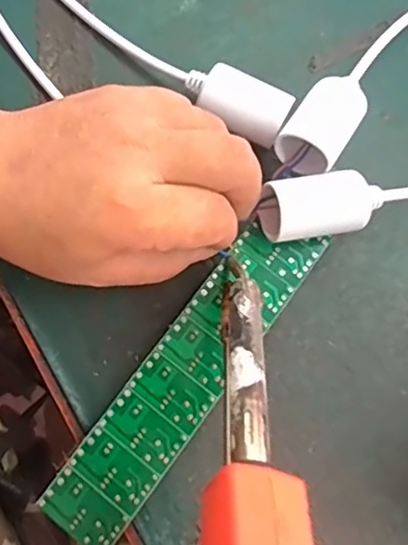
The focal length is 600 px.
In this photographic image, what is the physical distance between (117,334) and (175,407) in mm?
45

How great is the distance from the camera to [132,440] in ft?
0.882

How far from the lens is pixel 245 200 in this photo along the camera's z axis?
257 millimetres

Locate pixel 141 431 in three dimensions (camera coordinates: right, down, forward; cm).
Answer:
(-2.9, 6.9, 27.0)

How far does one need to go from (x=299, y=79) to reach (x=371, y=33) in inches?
1.87

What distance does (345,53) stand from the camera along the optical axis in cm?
32.1

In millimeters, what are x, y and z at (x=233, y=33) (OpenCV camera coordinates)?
(16, -131, 314)

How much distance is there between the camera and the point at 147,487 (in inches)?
10.51

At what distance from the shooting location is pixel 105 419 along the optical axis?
268mm

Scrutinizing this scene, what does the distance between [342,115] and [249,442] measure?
0.163 m

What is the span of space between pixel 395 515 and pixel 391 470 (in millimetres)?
19

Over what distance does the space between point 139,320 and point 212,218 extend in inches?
3.24

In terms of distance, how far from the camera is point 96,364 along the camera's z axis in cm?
28.6

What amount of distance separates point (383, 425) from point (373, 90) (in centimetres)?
16.7

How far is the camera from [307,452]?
0.295 m

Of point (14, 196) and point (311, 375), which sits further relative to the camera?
point (311, 375)

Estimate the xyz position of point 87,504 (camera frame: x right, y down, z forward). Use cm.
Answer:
(-5.1, 9.8, 26.3)

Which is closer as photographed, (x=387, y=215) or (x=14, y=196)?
(x=14, y=196)

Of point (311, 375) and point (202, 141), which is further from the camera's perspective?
point (311, 375)

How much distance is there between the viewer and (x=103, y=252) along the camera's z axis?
23.0 centimetres

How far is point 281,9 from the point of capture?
0.321 meters
